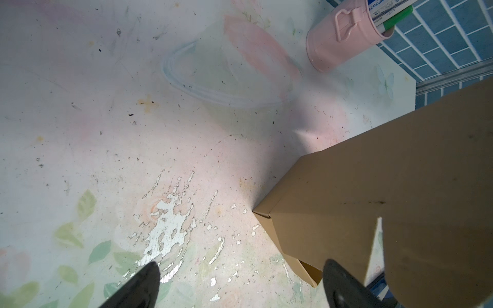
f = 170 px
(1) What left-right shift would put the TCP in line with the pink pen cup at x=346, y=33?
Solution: right 19.2 centimetres
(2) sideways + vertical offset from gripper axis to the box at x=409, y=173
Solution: right 12.6 centimetres / up 2.8 centimetres
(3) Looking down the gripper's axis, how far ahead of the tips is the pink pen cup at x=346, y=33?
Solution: 30.6 centimetres
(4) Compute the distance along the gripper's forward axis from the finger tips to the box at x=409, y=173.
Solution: 4.8 centimetres
